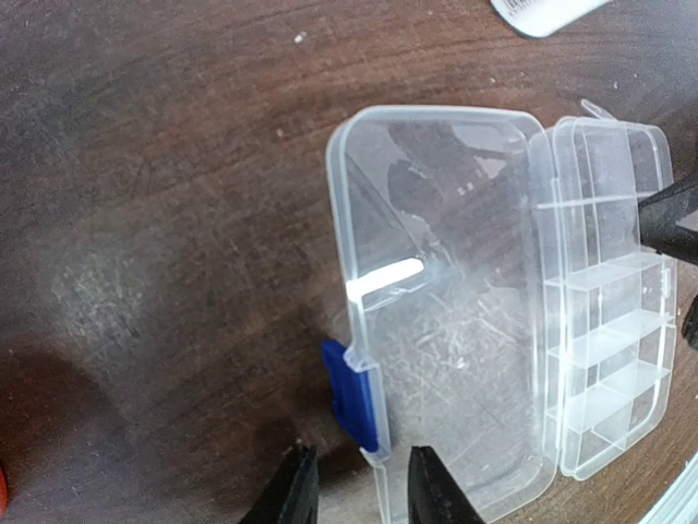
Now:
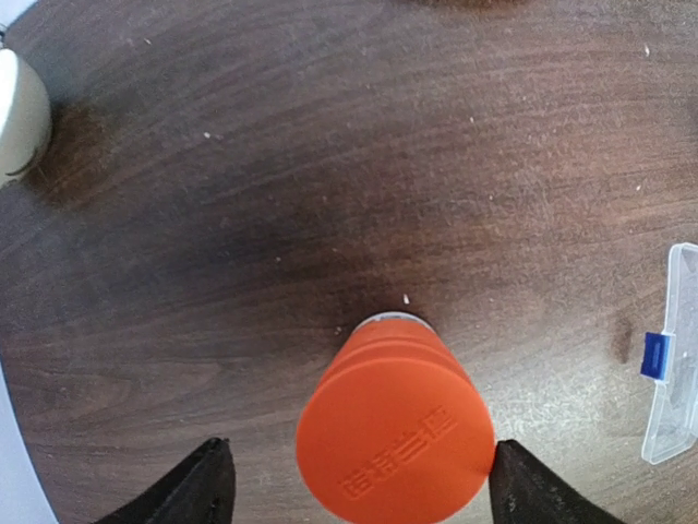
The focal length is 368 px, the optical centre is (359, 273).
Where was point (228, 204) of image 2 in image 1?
out of view
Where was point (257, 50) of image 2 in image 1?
out of view
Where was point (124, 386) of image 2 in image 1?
out of view
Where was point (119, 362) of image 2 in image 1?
out of view
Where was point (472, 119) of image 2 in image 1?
out of view
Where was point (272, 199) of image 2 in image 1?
out of view
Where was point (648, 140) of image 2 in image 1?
out of view
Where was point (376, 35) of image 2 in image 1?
out of view
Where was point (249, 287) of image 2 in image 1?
out of view
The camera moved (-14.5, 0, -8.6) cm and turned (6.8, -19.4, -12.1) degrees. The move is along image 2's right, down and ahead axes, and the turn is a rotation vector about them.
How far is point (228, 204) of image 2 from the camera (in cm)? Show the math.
Match in image 1: out of view, so can't triangulate
Depth ≈ 19.9 cm
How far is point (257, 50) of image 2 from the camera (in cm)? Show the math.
Match in image 1: out of view, so can't triangulate
Depth ≈ 19.9 cm
